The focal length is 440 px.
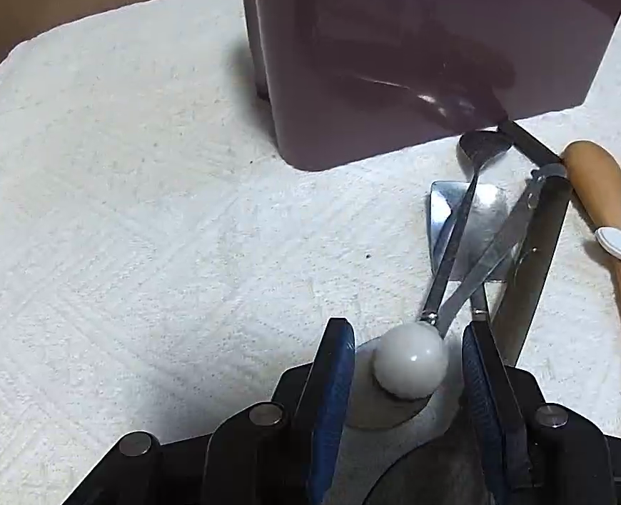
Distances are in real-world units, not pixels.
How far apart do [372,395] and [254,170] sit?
0.107 meters

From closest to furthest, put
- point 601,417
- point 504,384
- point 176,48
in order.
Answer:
point 504,384 < point 601,417 < point 176,48

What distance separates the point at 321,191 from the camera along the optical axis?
0.177 metres

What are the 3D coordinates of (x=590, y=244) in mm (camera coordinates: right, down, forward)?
(111, -1, 150)

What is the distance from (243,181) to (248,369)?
0.266 feet

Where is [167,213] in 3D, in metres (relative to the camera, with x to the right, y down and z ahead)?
(-0.060, -0.015, 0.175)

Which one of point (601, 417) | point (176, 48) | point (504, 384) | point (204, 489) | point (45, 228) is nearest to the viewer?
point (204, 489)

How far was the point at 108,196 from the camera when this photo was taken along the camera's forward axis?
18.4 cm

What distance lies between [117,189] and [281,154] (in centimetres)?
7.8

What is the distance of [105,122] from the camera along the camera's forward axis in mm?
216

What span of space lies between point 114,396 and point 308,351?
69mm

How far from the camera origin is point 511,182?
17.2 centimetres

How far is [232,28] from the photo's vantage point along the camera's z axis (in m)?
0.267

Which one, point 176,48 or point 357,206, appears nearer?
point 357,206

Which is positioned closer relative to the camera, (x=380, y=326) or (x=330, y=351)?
(x=330, y=351)

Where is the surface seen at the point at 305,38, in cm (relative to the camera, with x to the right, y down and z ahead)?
(-0.4, -7.1, 13.6)

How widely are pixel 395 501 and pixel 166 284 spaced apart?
0.106 metres

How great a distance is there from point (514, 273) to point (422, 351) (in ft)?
0.171

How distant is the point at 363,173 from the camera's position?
0.594ft

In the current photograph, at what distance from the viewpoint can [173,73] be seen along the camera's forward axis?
0.238 metres

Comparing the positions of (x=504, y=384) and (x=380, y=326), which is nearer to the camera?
(x=504, y=384)

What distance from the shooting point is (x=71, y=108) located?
8.99 inches

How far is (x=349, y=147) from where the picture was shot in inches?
7.11
